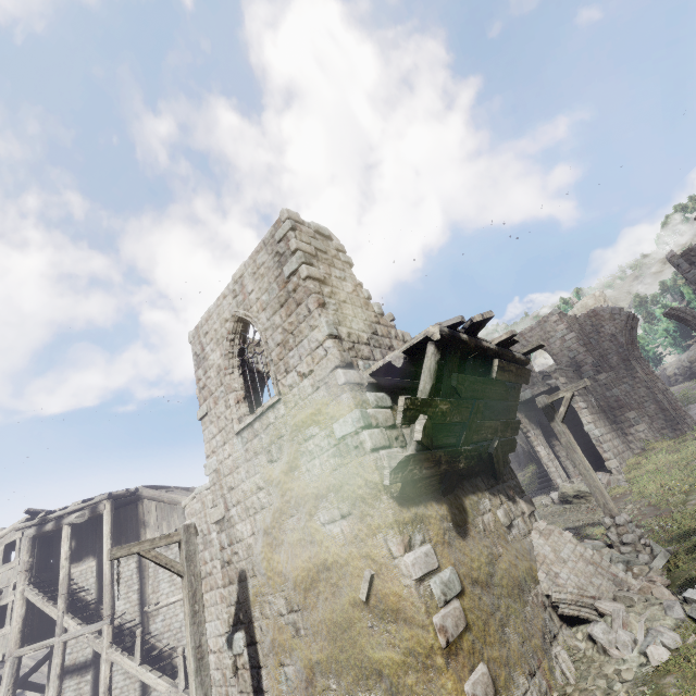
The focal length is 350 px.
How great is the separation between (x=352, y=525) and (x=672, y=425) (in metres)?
24.7

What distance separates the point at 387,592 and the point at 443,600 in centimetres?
86

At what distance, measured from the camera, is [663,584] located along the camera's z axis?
755 cm

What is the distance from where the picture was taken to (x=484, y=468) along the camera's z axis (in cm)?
863

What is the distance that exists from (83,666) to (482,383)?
2327 cm

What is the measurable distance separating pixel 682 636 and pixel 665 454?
684 inches

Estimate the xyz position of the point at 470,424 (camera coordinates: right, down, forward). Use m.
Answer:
(2.64, 1.66, 7.52)

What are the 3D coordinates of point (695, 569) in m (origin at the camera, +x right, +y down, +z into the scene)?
(7.64, 4.87, 7.66)

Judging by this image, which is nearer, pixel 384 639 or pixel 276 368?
pixel 384 639

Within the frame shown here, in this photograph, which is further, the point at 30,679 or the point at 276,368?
the point at 30,679

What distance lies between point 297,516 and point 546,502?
713 inches

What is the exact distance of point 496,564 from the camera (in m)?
6.95

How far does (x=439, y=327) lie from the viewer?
6.22 meters

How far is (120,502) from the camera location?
65.3 ft

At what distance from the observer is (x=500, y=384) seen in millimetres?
8609

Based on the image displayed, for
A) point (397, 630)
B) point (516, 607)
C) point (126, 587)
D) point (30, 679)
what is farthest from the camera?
point (30, 679)

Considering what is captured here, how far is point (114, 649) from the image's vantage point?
1495 cm

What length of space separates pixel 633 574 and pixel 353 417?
8.02 m

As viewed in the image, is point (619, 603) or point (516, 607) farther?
point (619, 603)

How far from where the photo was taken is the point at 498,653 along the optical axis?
5.68 m

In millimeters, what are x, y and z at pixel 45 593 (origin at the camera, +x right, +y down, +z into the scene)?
(-15366, 12442, 17656)

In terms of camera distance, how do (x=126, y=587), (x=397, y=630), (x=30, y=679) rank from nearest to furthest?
(x=397, y=630) < (x=126, y=587) < (x=30, y=679)

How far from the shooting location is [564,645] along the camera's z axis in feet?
23.2
